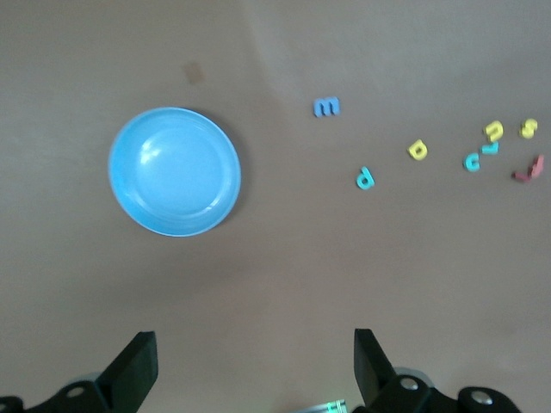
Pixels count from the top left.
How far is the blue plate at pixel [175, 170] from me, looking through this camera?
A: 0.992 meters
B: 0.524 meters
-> B
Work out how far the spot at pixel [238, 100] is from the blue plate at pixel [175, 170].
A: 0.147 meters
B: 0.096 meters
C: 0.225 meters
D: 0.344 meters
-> A
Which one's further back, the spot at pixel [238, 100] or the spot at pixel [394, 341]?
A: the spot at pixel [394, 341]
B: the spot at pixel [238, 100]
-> A
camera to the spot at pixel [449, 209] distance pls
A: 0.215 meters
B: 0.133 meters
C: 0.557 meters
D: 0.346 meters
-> C
